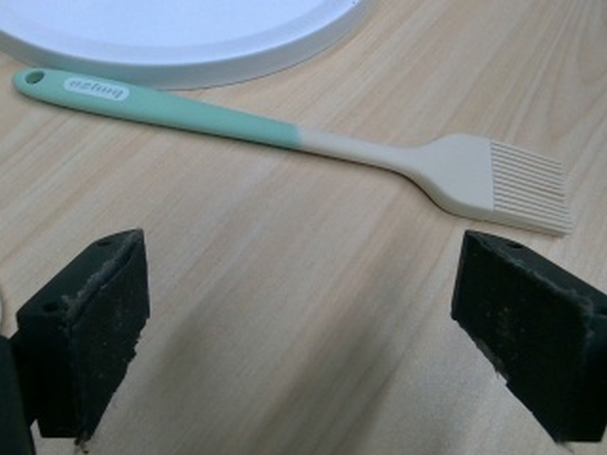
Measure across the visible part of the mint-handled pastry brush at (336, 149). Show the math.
Real size: about 20.1 cm
Endpoints: (16, 85), (563, 195)
Apparent size = sqrt((563 - 16)^2 + (195 - 85)^2) = 558 px
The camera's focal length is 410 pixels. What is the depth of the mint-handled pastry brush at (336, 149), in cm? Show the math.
Distance = focal length * real size / apparent size = 410 * 20.1 / 558 = 14.8 cm
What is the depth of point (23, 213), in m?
0.134
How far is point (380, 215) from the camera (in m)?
0.141
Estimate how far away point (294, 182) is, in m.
0.145
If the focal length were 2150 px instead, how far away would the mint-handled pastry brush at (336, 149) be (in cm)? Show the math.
Distance = focal length * real size / apparent size = 2150 * 20.1 / 558 = 77.4 cm
